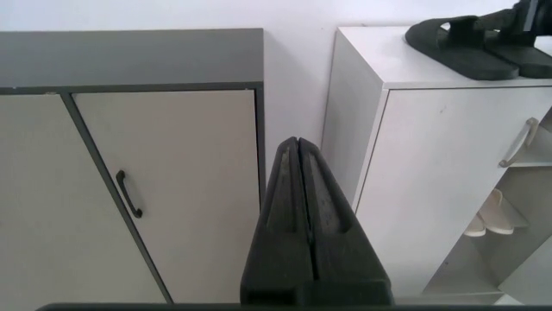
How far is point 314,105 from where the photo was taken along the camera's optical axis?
2.227 feet

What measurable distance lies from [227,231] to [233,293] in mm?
250

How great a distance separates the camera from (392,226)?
0.541 meters

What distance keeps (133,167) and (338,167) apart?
36.7 cm

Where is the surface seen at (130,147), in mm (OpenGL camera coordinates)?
(-200, 16, -405)

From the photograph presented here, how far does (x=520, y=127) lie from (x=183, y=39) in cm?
54.2

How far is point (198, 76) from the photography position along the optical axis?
0.364 m

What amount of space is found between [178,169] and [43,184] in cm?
22.1

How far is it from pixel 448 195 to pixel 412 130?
0.180 meters

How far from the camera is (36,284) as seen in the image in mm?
657

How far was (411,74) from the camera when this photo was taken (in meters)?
0.366

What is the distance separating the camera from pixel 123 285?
657 millimetres

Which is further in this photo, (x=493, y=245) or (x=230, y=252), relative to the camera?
(x=493, y=245)

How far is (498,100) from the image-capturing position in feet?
1.220

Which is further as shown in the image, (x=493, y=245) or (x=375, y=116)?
(x=493, y=245)

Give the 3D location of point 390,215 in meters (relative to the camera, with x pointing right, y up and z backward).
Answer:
(0.214, -0.103, -0.518)

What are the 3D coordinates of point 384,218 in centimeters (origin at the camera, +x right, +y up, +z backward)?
(20.4, -10.8, -52.1)

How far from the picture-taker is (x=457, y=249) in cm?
85.4

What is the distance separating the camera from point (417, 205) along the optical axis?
0.503m

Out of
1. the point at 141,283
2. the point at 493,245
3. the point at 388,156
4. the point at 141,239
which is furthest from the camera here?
the point at 493,245

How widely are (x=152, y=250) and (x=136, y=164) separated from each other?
0.224m

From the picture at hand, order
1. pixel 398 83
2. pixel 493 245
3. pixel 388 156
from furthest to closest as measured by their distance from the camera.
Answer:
pixel 493 245 → pixel 388 156 → pixel 398 83

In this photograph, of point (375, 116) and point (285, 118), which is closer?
point (375, 116)
